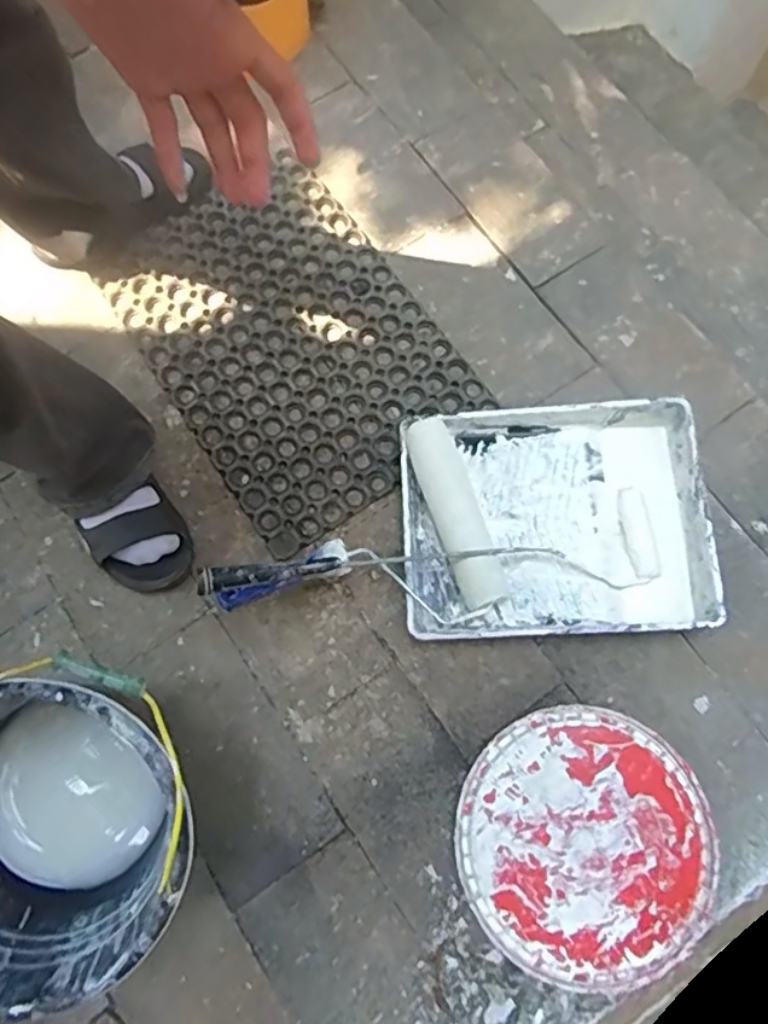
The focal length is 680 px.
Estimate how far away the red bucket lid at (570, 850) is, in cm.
76.0
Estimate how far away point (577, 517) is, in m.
0.80
